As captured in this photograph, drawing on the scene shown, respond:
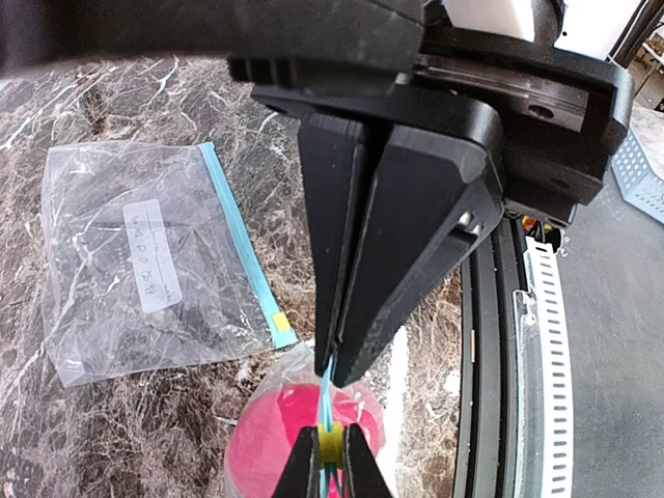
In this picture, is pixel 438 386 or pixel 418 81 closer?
pixel 418 81

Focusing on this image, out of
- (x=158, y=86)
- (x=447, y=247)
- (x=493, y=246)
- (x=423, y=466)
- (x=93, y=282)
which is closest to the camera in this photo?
(x=447, y=247)

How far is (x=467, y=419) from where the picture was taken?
0.806 ft

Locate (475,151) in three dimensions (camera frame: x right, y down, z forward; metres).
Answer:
(0.030, -0.019, 0.063)

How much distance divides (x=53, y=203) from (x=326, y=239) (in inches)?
10.24

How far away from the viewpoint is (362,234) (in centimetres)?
8.2

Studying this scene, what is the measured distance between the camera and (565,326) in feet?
0.97

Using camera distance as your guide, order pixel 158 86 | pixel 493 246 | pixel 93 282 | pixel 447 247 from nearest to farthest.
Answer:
1. pixel 447 247
2. pixel 93 282
3. pixel 493 246
4. pixel 158 86

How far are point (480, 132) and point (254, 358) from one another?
0.739 ft

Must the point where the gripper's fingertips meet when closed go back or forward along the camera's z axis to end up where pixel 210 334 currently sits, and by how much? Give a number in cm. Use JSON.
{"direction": "forward", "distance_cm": 15.8}

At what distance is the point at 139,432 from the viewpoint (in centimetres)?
20.4

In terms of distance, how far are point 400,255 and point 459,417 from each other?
228 millimetres

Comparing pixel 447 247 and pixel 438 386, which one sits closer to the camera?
pixel 447 247

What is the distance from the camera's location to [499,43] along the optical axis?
0.200 ft

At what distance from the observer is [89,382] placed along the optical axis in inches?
8.41

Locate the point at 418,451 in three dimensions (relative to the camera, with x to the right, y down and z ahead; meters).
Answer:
(0.070, 0.147, 0.226)

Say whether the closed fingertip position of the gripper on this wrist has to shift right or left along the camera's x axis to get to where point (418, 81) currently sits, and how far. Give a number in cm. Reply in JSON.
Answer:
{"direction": "right", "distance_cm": 2.0}

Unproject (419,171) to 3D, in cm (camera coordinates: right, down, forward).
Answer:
(2.0, -1.6, 6.9)

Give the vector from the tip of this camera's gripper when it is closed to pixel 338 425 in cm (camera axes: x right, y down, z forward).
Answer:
(0.2, -0.3, 0.2)

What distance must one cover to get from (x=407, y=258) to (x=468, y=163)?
0.99 inches

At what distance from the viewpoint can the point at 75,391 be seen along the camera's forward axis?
20.8 centimetres

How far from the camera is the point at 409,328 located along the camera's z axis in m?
0.28

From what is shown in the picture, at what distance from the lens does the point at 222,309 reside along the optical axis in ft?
0.86

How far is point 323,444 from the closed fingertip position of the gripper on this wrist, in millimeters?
3

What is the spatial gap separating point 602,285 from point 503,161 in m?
0.38

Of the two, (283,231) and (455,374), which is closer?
(455,374)
